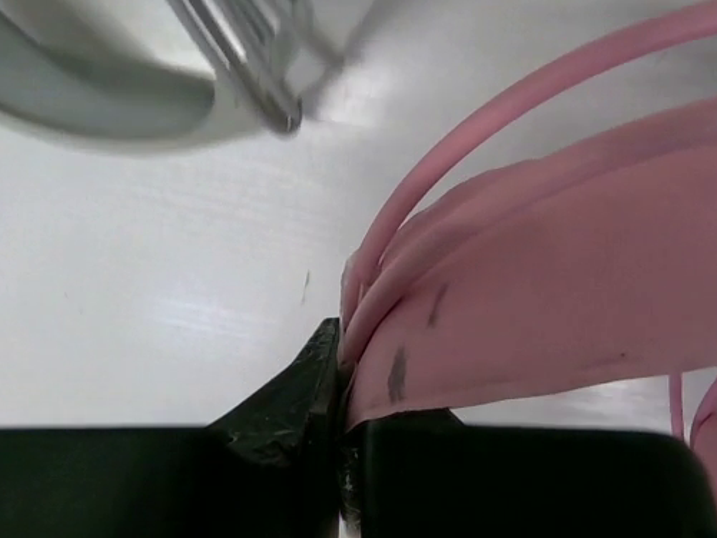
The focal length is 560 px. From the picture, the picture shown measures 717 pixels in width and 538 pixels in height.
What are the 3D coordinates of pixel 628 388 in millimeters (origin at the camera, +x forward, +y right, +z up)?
(265, 131, -58)

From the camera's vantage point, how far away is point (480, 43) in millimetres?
217

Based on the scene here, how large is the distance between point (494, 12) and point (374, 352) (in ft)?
0.548

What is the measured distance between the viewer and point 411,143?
23.2 cm

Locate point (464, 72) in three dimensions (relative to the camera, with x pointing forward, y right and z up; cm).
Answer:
(22.1, 4.2, 7.8)

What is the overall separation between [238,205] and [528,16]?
141 millimetres

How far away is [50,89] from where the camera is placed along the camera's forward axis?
19.5cm

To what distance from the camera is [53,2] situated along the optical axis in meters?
0.222

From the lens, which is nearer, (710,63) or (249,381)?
(710,63)

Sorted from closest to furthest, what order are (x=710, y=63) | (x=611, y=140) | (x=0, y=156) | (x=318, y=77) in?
(x=611, y=140) → (x=318, y=77) → (x=710, y=63) → (x=0, y=156)

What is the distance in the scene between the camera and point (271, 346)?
0.270 meters

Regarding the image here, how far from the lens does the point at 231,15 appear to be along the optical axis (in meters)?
0.167

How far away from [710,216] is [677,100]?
0.171 meters

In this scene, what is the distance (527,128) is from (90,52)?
0.565 ft

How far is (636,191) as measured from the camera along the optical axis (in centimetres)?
8.3

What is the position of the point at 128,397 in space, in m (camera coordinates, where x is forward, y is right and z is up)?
(0.287, -0.116, -0.065)

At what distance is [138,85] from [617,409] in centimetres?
25.5

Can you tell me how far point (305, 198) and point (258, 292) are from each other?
0.050m

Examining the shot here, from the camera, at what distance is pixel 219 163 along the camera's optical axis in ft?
0.796

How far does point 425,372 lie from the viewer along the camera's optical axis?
86mm

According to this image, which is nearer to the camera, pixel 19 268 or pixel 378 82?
pixel 378 82

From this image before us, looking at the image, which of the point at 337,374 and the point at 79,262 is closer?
the point at 337,374

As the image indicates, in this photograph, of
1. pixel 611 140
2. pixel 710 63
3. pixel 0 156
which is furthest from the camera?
pixel 0 156
